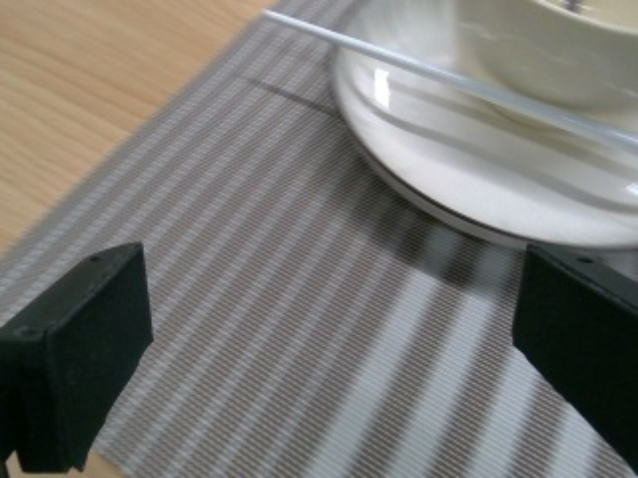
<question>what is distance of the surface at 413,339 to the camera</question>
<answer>~6.5 inches</answer>
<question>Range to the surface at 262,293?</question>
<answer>~6.8 inches</answer>
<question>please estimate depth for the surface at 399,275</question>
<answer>~7.1 inches</answer>
